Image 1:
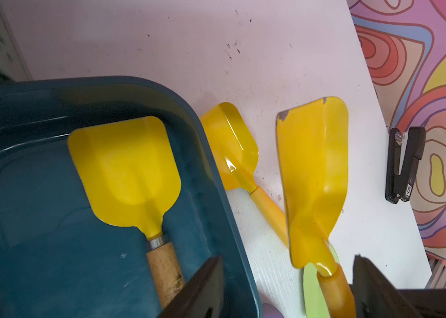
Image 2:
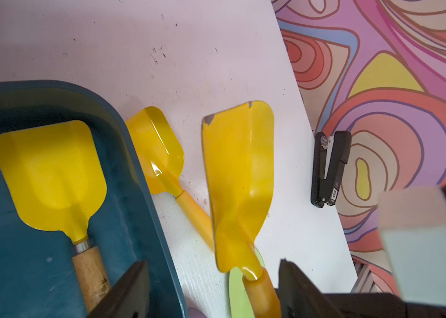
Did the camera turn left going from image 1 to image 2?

no

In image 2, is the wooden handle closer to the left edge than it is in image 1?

yes

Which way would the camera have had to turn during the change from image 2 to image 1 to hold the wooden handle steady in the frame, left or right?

right

